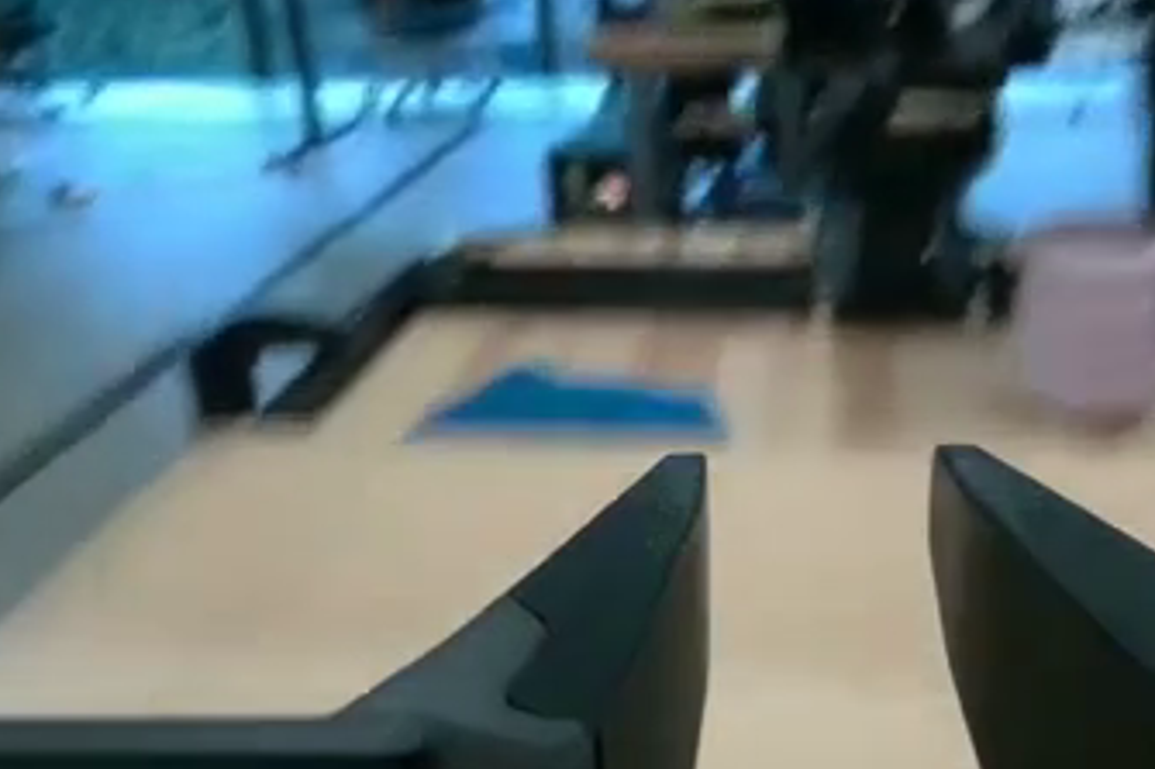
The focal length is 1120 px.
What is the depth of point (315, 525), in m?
0.32
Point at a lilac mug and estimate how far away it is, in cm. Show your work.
Position in the image: (1101, 270)
Opposite edges: (1139, 229), (1139, 415)
Size in the image = 415 − 229 = 186 px
Actual size ≈ 11.0 cm
Distance = focal length × actual size ÷ size in the image = 1120 × 11.0 ÷ 186 = 66.2 cm
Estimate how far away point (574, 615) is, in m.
0.07
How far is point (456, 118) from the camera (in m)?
4.17
